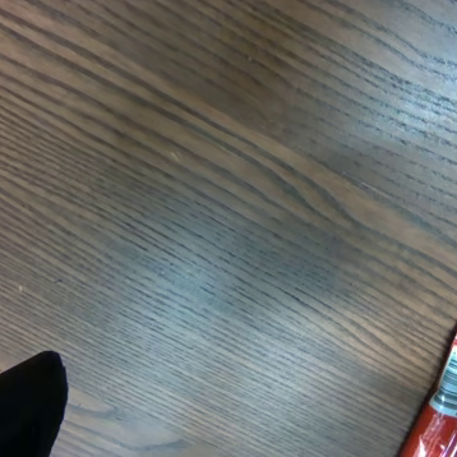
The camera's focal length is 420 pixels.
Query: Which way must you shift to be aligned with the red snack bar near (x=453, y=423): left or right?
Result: right
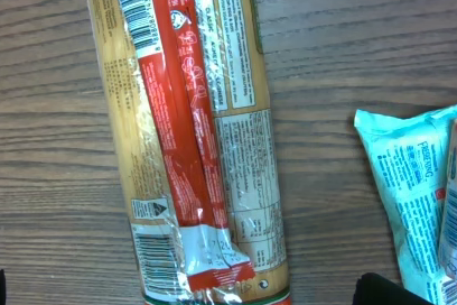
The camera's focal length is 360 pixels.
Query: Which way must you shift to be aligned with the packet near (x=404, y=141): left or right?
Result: right
